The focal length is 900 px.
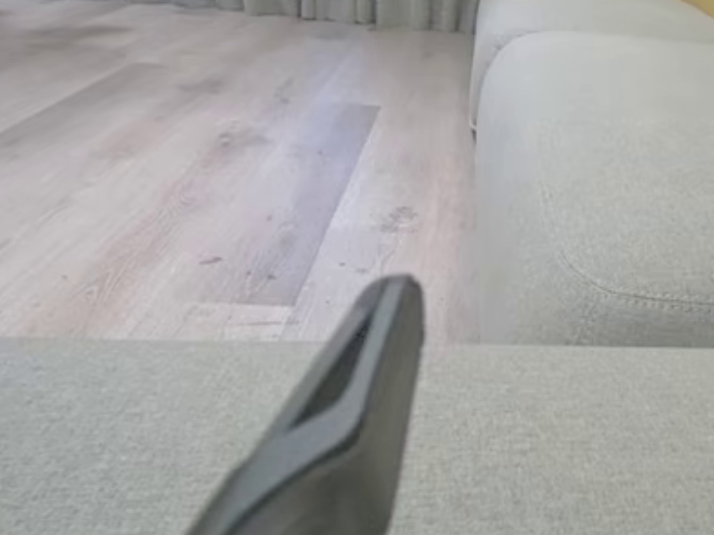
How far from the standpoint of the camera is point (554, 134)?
2.962 ft

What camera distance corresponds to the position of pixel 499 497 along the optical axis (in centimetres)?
31.4

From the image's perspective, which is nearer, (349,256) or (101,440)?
(101,440)

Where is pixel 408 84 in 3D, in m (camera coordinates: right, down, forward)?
(0.152, -0.532, 2.630)

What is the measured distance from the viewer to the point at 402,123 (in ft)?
7.351

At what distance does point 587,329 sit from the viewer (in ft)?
1.978

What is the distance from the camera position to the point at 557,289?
639 mm

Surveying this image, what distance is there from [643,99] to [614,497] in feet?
2.533

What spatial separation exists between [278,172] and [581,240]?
4.054ft

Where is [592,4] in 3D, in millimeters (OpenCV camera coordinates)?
(516, -588, 1914)

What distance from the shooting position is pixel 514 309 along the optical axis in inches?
27.79

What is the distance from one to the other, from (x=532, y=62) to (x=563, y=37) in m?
0.194

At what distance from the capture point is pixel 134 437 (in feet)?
1.210

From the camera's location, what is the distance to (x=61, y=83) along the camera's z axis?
96.28 inches

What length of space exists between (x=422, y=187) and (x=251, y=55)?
4.206ft

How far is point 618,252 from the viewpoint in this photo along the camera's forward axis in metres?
0.627

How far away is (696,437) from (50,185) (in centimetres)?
156.5

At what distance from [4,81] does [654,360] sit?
2.306m

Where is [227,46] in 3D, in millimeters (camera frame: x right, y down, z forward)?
(-395, -711, 3030)
